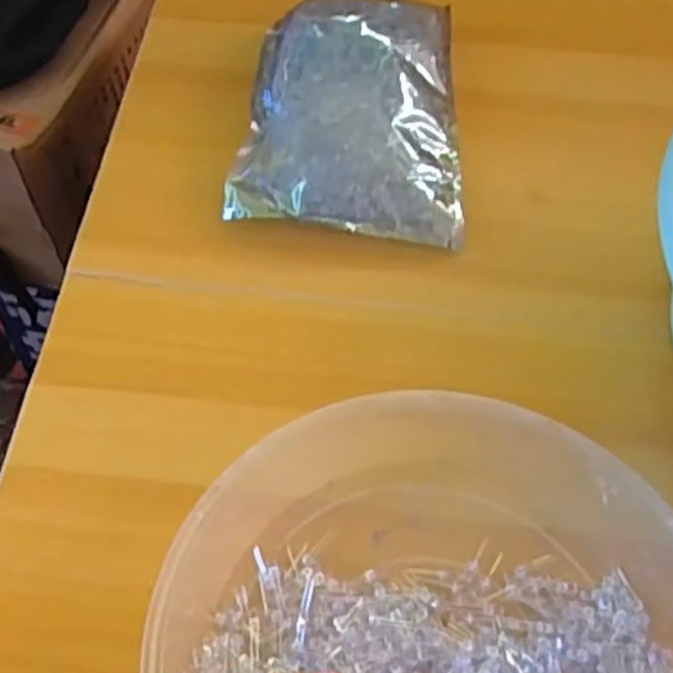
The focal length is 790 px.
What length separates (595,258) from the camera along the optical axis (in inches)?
18.02

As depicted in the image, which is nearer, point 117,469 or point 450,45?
point 117,469

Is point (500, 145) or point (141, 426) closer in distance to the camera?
point (141, 426)

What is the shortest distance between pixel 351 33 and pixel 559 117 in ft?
0.46

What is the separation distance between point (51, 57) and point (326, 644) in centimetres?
50.5

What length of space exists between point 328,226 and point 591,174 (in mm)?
167

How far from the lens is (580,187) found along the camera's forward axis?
49.1 centimetres

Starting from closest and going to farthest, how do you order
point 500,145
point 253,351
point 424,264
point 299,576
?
1. point 299,576
2. point 253,351
3. point 424,264
4. point 500,145

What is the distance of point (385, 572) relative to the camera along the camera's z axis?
35.1 centimetres

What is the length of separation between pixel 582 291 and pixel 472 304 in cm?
6.0

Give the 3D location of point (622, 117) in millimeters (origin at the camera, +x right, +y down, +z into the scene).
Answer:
(174, -133, 511)

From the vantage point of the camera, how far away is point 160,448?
380mm

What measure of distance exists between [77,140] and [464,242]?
12.88 inches

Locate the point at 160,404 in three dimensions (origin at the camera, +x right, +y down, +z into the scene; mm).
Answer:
(-87, 34, 386)

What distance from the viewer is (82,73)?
60.7 centimetres

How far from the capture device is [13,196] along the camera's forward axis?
585mm

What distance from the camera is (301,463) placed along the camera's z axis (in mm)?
357

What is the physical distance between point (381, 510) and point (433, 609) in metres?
0.05

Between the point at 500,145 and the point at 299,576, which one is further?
the point at 500,145

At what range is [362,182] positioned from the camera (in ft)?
1.50

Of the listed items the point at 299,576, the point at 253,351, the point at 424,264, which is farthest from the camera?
the point at 424,264

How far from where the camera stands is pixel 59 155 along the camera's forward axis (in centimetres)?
59.8

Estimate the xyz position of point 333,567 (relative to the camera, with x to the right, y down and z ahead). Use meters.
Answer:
(-0.001, 0.105, 0.352)
